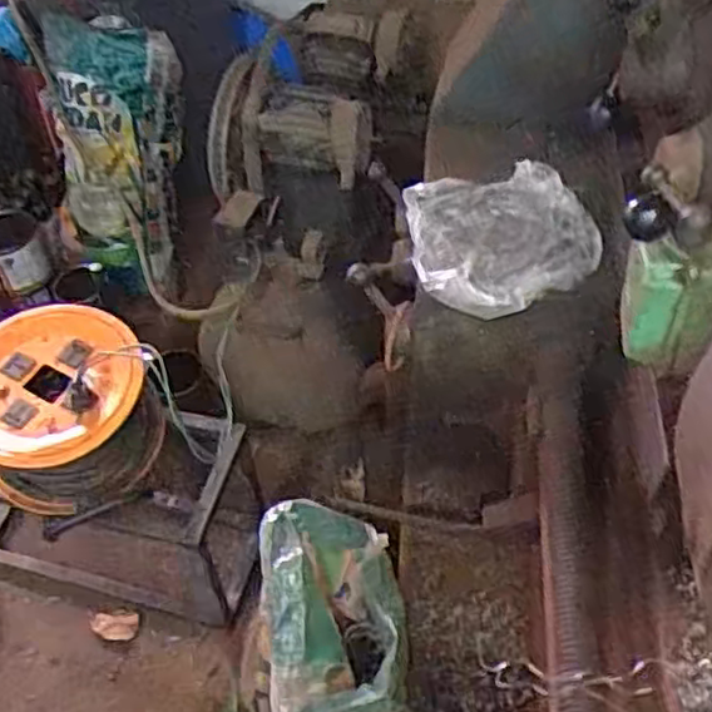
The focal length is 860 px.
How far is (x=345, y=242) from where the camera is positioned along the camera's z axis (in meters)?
1.306

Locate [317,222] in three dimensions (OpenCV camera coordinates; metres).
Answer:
(-0.058, -0.202, 1.302)

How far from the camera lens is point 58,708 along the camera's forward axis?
141.6 centimetres

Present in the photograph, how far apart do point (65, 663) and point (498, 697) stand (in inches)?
31.33

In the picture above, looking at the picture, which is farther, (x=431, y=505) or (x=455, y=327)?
(x=431, y=505)

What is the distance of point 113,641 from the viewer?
4.856ft

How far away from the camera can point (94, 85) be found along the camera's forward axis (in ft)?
5.329

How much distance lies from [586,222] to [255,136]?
0.544 meters

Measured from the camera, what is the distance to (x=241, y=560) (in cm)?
152.8

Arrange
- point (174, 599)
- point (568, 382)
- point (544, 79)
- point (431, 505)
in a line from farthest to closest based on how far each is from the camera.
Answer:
point (174, 599), point (431, 505), point (544, 79), point (568, 382)

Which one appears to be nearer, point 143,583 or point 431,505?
point 431,505

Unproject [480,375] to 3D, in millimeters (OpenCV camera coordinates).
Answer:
(144, 23, 1003)

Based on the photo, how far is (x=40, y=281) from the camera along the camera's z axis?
1.864 m

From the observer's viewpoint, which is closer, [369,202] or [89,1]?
[369,202]

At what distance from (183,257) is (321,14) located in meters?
0.612

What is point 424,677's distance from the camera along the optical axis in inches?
41.87

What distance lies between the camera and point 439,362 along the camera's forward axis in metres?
1.015

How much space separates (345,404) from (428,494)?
1.054 ft

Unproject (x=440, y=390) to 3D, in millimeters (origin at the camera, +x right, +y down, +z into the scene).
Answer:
(102, 42, 1045)

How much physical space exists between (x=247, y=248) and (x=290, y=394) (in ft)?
0.948

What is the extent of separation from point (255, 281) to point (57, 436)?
1.309 feet

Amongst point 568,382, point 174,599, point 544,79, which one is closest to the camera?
point 568,382

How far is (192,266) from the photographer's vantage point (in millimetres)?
1817
